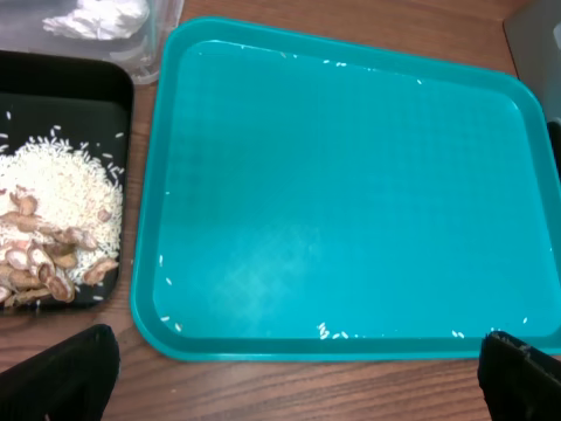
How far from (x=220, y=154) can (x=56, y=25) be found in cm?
16.7

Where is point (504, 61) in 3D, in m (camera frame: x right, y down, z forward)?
(0.276, -0.184, 0.450)

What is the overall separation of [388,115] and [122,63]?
0.836 ft

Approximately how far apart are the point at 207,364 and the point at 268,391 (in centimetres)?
4.9

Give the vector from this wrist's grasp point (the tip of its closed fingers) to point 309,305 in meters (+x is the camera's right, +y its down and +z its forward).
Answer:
(0.019, 0.044, 0.213)

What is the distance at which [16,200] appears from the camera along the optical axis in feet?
0.896

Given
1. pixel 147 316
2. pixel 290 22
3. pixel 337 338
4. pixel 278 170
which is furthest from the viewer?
pixel 290 22

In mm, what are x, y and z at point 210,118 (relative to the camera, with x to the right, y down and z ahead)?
(-61, -82, 341)

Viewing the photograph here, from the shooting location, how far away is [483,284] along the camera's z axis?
0.347 meters

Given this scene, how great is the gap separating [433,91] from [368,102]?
0.271ft

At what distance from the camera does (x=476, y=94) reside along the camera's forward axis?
1.377 ft

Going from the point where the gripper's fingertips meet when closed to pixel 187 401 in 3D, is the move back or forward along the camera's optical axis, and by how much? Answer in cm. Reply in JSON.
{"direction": "forward", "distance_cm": 17.5}

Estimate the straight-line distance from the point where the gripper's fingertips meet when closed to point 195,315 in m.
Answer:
0.210

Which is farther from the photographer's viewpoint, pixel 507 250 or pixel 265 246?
pixel 507 250

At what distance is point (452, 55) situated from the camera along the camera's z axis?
17.07 inches

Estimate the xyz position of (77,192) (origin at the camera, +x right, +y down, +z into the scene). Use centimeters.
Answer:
(-15.1, -1.3, 29.0)

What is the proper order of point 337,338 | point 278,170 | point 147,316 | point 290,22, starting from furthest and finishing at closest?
point 290,22, point 278,170, point 337,338, point 147,316

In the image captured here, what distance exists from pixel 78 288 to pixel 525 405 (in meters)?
0.278

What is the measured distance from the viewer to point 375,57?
0.394m

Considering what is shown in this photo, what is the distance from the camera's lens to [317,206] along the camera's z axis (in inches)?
13.26

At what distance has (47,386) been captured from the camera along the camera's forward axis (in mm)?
72

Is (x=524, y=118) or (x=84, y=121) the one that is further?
(x=524, y=118)

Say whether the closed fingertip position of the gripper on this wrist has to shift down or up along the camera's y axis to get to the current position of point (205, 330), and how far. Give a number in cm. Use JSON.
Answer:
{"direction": "down", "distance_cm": 5.6}

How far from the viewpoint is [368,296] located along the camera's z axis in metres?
0.321

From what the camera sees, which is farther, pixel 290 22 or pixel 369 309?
pixel 290 22

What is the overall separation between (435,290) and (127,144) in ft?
0.960

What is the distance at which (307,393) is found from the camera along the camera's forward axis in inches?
11.32
